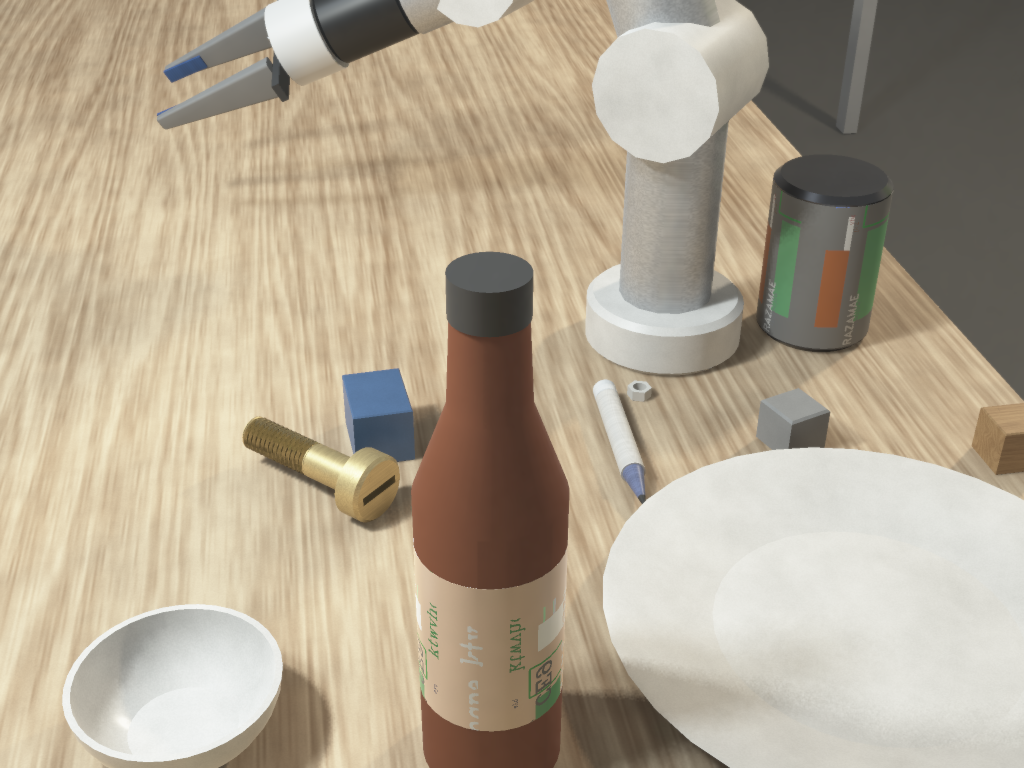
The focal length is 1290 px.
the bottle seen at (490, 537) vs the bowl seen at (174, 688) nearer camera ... The bottle.
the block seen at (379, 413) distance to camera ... 71.6cm.
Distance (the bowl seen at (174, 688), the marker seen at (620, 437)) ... 28.3cm.
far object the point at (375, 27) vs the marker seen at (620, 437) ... The point at (375, 27).
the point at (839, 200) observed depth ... 78.0cm.
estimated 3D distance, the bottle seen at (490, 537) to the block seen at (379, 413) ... 26.5cm.
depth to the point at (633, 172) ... 77.7cm.
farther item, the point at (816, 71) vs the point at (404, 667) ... The point at (816, 71).
